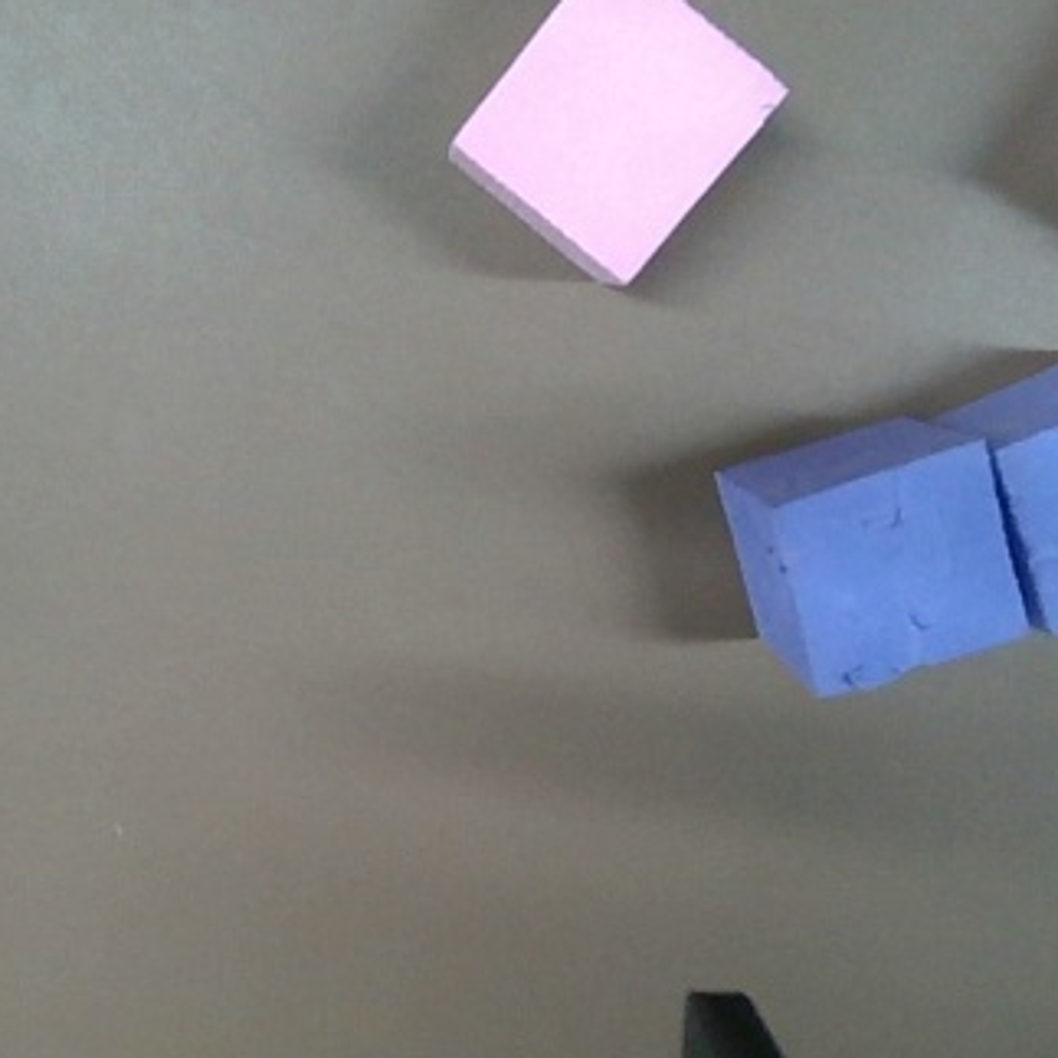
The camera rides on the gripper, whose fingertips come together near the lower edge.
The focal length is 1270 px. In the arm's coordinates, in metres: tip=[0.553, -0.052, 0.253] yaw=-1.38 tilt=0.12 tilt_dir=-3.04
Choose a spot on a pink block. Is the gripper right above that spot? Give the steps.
Pink block: pixel (623, 109)
Going straight down, the gripper lands at: (366, 603)
Error right in the image ≈ 0.072 m
Error up in the image ≈ 0.144 m
Image right, in the arm's axes = (cos(yaw), sin(yaw)) = (cos(-1.38), sin(-1.38)) = (0.190, -0.982)
Image up, in the arm's axes = (-sin(yaw), cos(yaw)) = (0.982, 0.190)
Move = error right × image right + error up × image up = 0.072 × (0.190, -0.982) + 0.144 × (0.982, 0.190) = (0.155, -0.043) m
New position = tip + move = (0.553, -0.052) + (0.155, -0.043) = (0.708, -0.095) m
Distance to move = √(0.155² + (-0.043)²) = 0.161 m
Lined up (within 0.02 m)? 0.161 ≥ 0.02, so no
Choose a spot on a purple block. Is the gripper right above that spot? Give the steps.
Purple block: pixel (872, 535)
Going straight down, the gripper lands at: (366, 603)
Error right in the image ≈ 0.143 m
Error up in the image ≈ 0.030 m
Image right, in the arm's axes = (cos(yaw), sin(yaw)) = (cos(-1.38), sin(-1.38)) = (0.190, -0.982)
Image up, in the arm's axes = (-sin(yaw), cos(yaw)) = (0.982, 0.190)
Move = error right × image right + error up × image up = 0.143 × (0.190, -0.982) + 0.030 × (0.982, 0.190) = (0.057, -0.135) m
New position = tip + move = (0.553, -0.052) + (0.057, -0.135) = (0.610, -0.187) m
Distance to move = √(0.057² + (-0.135)²) = 0.147 m
Lined up (within 0.02 m)? 0.147 ≥ 0.02, so no
